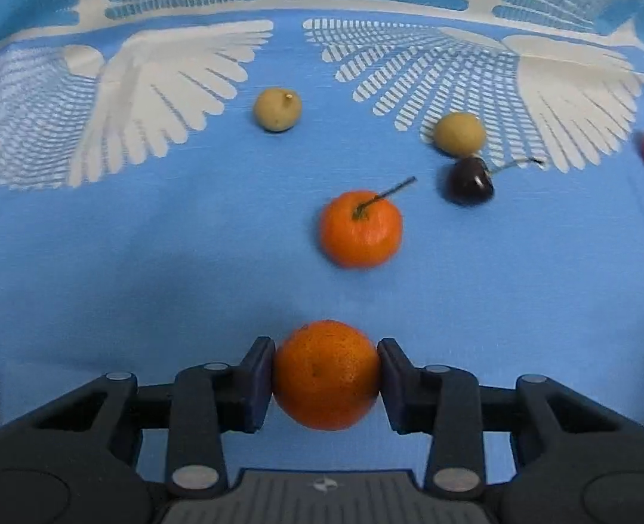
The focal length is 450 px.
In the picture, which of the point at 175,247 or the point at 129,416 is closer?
the point at 129,416

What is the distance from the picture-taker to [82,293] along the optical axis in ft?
0.695

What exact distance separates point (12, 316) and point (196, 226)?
0.402 feet

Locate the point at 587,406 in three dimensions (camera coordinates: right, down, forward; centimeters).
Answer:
(5.6, 3.2, 7.9)

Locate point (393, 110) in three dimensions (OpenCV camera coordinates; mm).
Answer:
(43, -91, 257)

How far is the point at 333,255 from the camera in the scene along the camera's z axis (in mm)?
208

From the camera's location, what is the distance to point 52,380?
193 mm

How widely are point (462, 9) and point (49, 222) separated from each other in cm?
32.7

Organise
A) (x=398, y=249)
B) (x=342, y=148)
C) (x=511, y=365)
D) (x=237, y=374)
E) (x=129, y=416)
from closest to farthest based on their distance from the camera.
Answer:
(x=129, y=416)
(x=237, y=374)
(x=511, y=365)
(x=398, y=249)
(x=342, y=148)

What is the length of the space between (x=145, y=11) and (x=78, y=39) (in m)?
0.062

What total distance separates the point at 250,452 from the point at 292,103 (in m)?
0.185

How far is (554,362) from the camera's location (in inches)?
7.67

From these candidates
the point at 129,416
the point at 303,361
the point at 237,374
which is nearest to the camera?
the point at 129,416

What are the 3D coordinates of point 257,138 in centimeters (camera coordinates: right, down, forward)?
(-3.8, -7.1, 24.9)

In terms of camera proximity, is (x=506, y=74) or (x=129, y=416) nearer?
(x=129, y=416)

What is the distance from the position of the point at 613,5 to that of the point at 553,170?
0.195m

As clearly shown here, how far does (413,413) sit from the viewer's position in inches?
3.90

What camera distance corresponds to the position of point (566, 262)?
216mm

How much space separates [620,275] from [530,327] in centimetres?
7.1

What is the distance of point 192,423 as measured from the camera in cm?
7.7

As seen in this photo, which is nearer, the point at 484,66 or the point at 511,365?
the point at 511,365

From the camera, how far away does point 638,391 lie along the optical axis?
18.6 centimetres

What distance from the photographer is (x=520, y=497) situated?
2.12 inches
